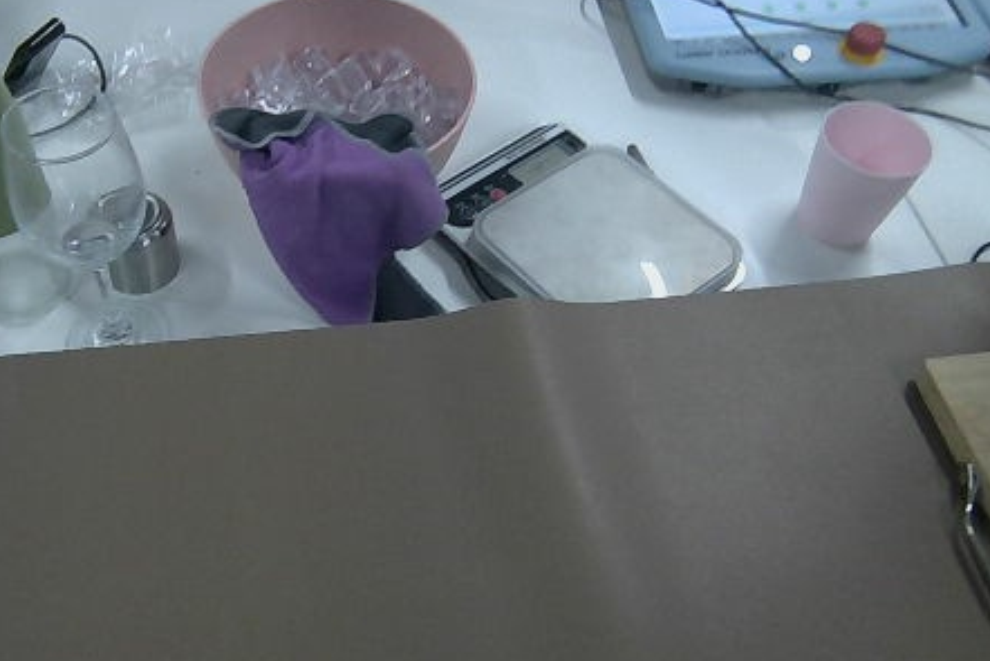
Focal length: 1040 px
[request] Before I go further, how long is the cup seen at (872, 151)? No need to be exact.
[reply] 10 cm
